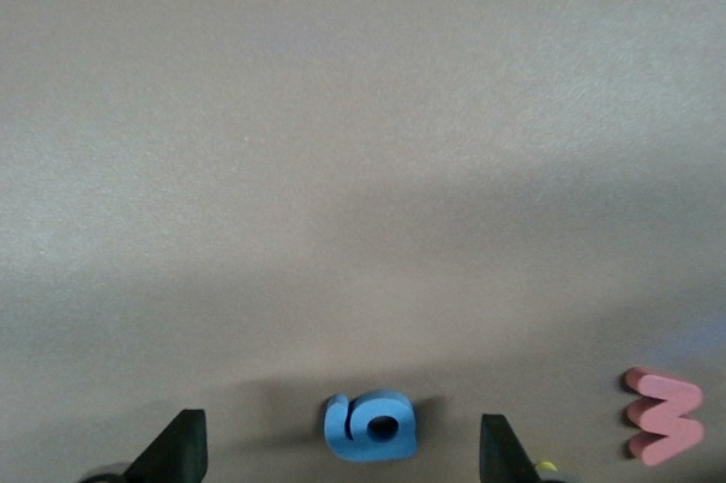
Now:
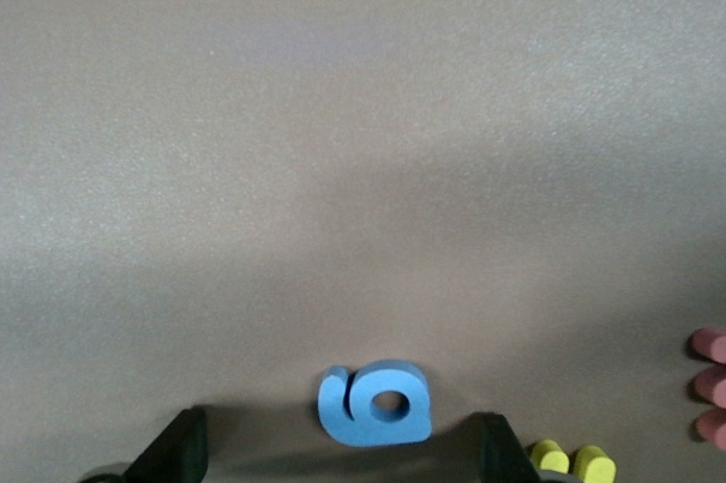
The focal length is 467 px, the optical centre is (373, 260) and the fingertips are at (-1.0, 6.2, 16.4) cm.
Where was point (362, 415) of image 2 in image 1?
[360, 436]
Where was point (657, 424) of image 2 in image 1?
[597, 445]
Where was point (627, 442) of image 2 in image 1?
[574, 460]
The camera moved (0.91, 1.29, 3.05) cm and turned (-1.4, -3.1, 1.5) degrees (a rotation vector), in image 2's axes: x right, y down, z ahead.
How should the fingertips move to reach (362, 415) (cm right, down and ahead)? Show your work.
Match in image 1: (360, 436)
Lens distortion: small
With the camera's turn undone = (360, 436) rotated by (1.4, 3.1, -1.5) degrees = (390, 423)
Disparity in x = 390 - 362 = 28 px
Pixels from centre = 390 - 373 = 17 px
Depth = (focal length * move right - pixels from centre * move ahead) / disparity = (467 * 0.91 - 17 * 3.05) / 28 = (424.97 - 51.85) / 28 = 373.12 / 28 = 13.3 cm
Right of the camera = (x - centre x) * depth / focal length = (362 - 373) * 13.3 / 467 = -0.3 cm
Down from the camera = (y - centre y) * depth / focal length = (415 - 260) * 13.3 / 467 = 4.4 cm
From the fingertips = (right, down, depth) - fingertips = (-0.3, 4.4, 13.3) - (-1.0, 6.2, 16.4) = (0.7, -1.8, -3.1) cm
Between the fingers? no
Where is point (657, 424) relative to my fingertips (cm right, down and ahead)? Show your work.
Match in image 1: (597, 445)
Lens distortion: small
With the camera's turn undone = (597, 445) rotated by (1.4, 3.1, -1.5) degrees = (631, 431)
Disparity in x = 631 - 657 = -26 px
Pixels from centre = 631 - 373 = 258 px
Depth = (focal length * move right - pixels from centre * move ahead) / disparity = (467 * 0.91 - 258 * 3.05) / (-26) = (424.97 - 786.9) / (-26) = -361.93 / (-26) = 13.9 cm
Right of the camera ~ 8.6 cm
Down from the camera ~ 5.0 cm
From the fingertips = (right, down, depth) - fingertips = (8.6, 5.0, 13.9) - (-1.0, 6.2, 16.4) = (9.6, -1.2, -2.5) cm
Between the fingers? no
